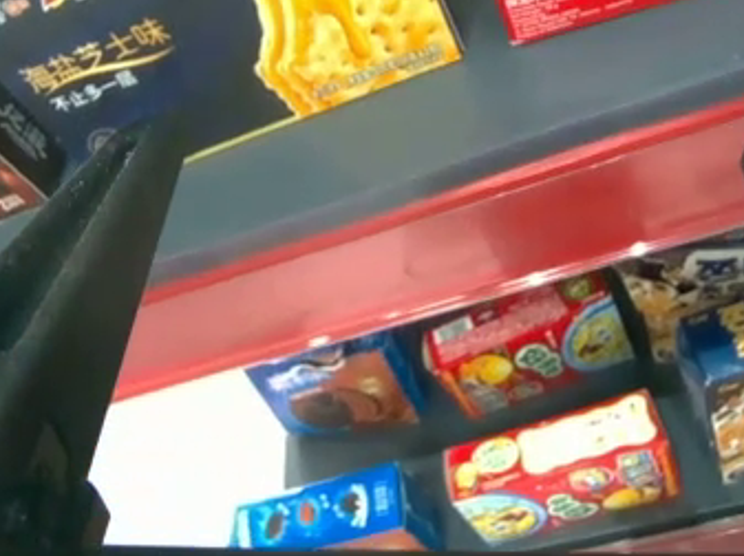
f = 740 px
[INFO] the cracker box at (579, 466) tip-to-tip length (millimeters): 150
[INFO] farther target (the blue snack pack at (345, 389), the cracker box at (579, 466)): blue snack pack
